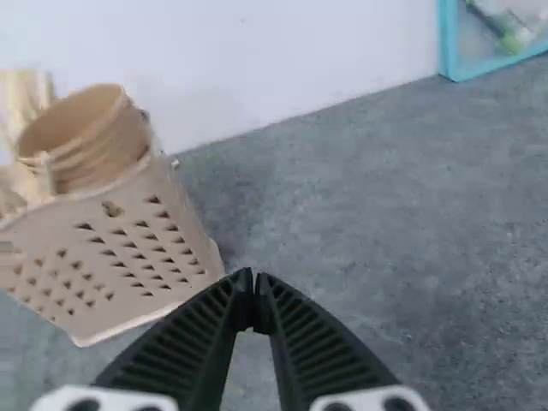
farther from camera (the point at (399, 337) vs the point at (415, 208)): point at (415, 208)
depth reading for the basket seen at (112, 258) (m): 0.277
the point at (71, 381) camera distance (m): 0.320
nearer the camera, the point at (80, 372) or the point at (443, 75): point at (80, 372)
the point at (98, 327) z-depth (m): 0.331
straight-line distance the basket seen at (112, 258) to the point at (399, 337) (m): 0.216
